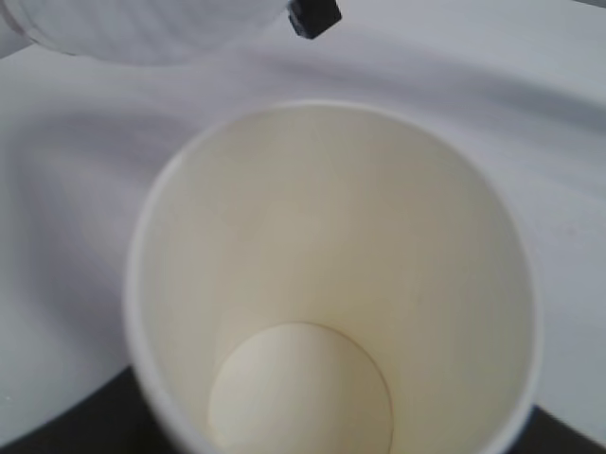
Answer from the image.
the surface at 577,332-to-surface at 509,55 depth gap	21.7 cm.
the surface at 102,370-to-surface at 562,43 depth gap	28.0 cm.
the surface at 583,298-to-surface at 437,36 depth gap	22.0 cm.
